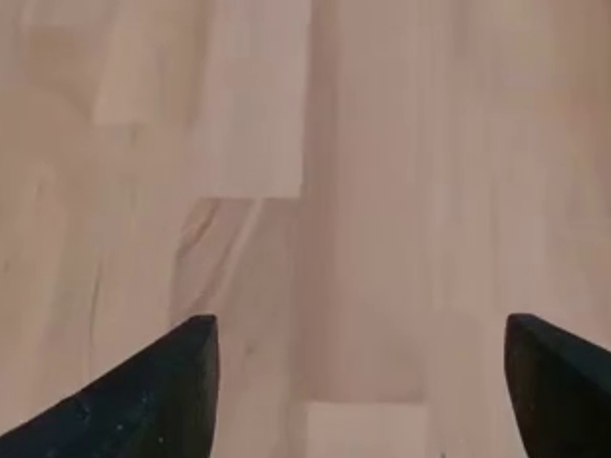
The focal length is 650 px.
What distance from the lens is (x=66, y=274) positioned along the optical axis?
0.244m

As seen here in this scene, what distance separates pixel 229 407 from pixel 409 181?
0.109 meters

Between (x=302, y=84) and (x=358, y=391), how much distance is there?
0.131 meters

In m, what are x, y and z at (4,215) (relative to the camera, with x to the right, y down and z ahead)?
(-0.120, -0.006, 0.257)

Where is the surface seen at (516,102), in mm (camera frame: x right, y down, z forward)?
(88, -53, 265)

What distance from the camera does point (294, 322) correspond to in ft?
0.758

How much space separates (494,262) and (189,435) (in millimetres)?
174

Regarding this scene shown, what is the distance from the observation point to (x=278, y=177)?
0.257m

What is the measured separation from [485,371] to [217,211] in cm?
11.6

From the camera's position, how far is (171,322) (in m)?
0.234

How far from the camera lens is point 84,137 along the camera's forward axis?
0.270 metres

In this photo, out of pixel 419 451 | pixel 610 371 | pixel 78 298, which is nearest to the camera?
pixel 610 371

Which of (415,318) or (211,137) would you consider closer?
(415,318)

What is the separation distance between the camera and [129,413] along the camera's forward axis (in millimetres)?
69

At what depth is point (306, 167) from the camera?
0.258 meters

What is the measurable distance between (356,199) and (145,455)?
0.188 m

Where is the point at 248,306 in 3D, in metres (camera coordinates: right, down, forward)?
(-0.021, 0.028, 0.234)

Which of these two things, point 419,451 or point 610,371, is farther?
point 419,451

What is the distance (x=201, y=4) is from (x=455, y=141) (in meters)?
0.134

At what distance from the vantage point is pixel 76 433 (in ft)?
0.212

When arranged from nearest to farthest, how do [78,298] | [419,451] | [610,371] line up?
[610,371], [419,451], [78,298]

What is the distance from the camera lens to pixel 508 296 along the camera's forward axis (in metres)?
0.230
